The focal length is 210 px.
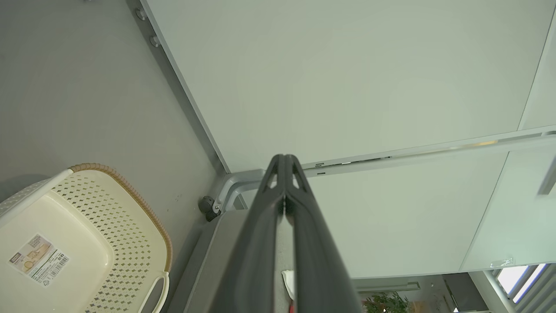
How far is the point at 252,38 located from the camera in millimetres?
648

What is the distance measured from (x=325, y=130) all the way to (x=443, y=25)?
459 millimetres

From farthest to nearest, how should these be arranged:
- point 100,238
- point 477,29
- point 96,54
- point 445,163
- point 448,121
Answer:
point 445,163, point 448,121, point 477,29, point 96,54, point 100,238

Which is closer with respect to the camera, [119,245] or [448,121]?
[119,245]

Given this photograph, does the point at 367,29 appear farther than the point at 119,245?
Yes

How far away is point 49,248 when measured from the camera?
0.368m

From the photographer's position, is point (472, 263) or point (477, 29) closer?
point (477, 29)

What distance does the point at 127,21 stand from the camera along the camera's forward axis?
2.055ft

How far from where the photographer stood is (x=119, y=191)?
39.7cm

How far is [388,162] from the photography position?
0.868 metres

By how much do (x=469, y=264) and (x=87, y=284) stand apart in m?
1.819

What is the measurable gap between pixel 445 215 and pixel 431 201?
5.54 inches

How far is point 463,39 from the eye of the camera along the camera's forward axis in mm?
590

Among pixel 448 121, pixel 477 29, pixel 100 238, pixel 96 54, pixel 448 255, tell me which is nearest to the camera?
pixel 100 238

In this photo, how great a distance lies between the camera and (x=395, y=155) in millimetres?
855

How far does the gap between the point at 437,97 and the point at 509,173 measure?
0.535m

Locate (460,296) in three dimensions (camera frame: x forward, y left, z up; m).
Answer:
(3.371, -3.042, -2.457)

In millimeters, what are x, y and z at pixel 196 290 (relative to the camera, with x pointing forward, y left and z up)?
(560, 220, -377)

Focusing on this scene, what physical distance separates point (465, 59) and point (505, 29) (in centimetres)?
11.9

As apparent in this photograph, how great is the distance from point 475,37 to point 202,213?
107.7cm

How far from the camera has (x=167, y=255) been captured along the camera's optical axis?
46.2 cm

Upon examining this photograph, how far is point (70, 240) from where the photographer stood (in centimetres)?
40.1

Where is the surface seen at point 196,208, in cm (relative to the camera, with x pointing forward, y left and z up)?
(81.7, 31.3, -22.5)
